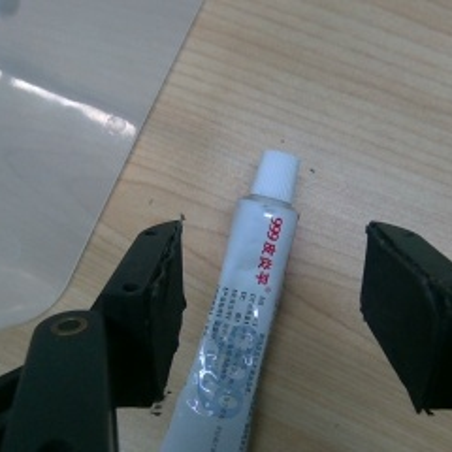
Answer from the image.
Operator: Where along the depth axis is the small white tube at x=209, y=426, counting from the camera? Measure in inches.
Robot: 4.9 in
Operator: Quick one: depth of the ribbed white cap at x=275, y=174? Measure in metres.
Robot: 0.142 m
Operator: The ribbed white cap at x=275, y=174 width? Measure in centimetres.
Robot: 1.3 cm
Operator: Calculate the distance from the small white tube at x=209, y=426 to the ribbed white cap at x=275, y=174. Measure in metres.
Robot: 0.084 m
